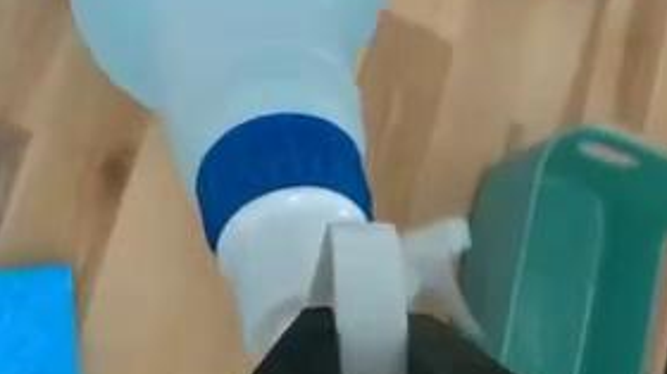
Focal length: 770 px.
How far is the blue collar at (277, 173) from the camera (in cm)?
14.6
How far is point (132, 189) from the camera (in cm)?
33.2
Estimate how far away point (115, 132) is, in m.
0.330
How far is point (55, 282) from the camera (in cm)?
30.4
